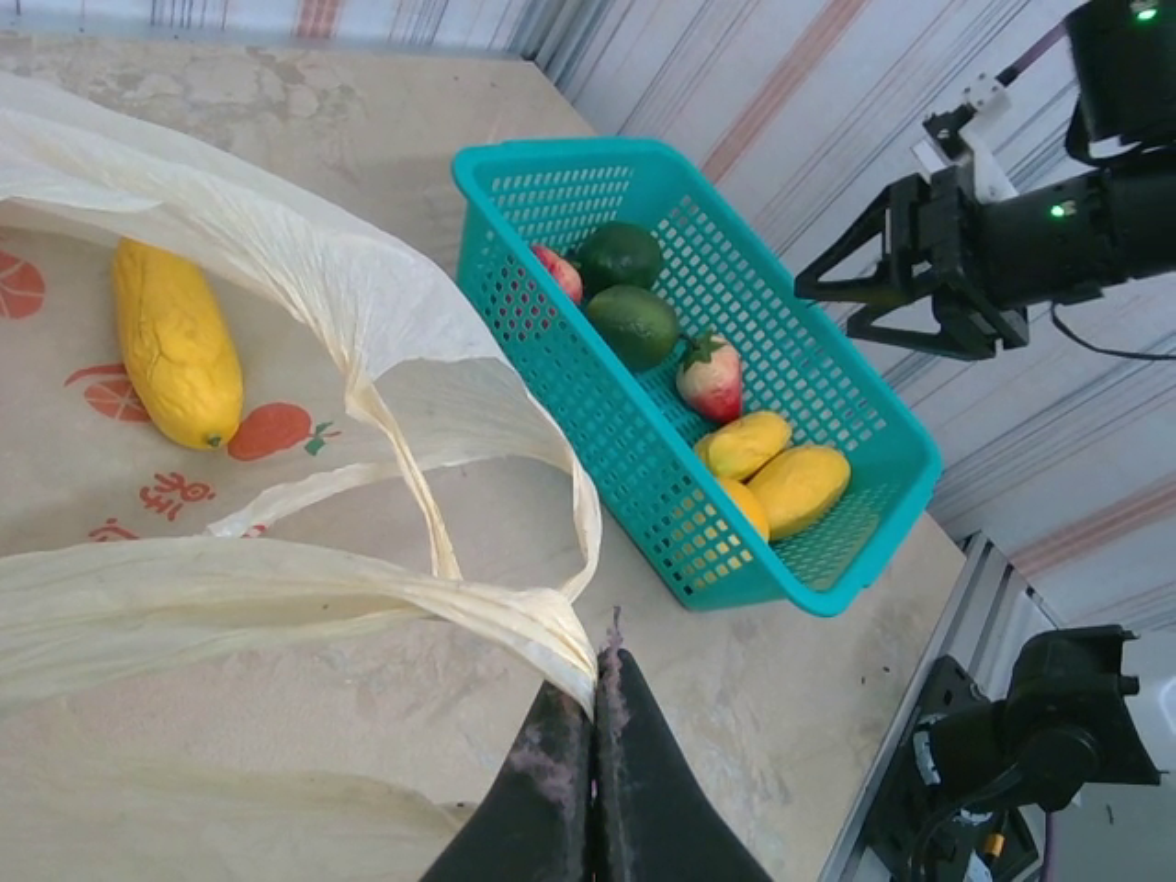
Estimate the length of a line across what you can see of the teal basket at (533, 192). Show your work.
True size ≈ 35.1 cm
Edge pixels: (483, 147), (865, 587)
Size in the image = √((865 - 483)² + (587 - 147)²) = 583 px
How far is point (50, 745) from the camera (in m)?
0.266
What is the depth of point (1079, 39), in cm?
31.0
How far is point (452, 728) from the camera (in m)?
0.347
